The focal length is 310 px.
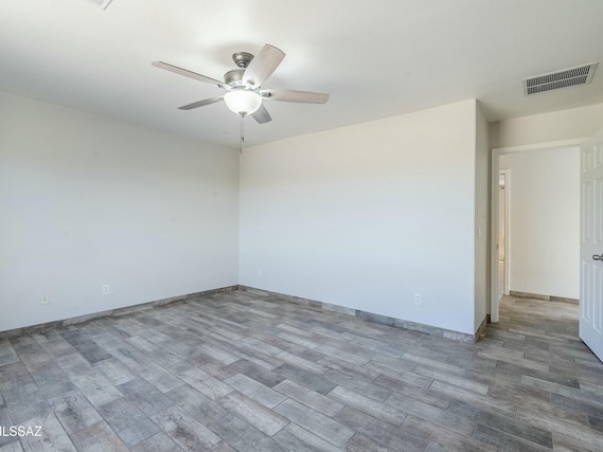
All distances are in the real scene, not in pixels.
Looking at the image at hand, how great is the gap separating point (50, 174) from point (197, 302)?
255 centimetres

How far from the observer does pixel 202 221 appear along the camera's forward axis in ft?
16.6

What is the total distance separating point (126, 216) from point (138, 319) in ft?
4.50

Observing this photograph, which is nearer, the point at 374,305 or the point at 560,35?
the point at 560,35

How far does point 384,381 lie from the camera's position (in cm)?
249

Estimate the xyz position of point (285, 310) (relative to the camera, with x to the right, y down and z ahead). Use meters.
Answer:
(-0.24, 1.21, 4.42)

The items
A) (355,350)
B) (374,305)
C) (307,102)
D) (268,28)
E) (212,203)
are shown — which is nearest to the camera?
(268,28)

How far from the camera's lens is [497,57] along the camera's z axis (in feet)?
8.06

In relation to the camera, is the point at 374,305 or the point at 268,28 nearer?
the point at 268,28

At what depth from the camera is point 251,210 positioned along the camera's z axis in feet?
18.0

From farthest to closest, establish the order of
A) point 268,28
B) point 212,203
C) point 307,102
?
point 212,203 > point 307,102 > point 268,28

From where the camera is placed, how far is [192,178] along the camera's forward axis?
4891 millimetres

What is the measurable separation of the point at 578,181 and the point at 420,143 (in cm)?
321

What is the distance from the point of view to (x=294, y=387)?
2.36 meters

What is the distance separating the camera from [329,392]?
2.31 m

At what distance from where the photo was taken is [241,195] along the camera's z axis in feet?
18.5

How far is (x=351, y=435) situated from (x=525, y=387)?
5.04 ft

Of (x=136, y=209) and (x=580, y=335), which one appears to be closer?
(x=580, y=335)

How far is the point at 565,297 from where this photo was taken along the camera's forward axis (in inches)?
200

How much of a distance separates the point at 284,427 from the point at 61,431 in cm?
134

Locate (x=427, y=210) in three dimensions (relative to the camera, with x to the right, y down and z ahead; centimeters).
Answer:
(144, -18, 362)

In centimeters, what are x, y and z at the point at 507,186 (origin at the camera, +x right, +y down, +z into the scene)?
(355, -68, 553)

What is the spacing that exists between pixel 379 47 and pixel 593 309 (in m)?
3.22
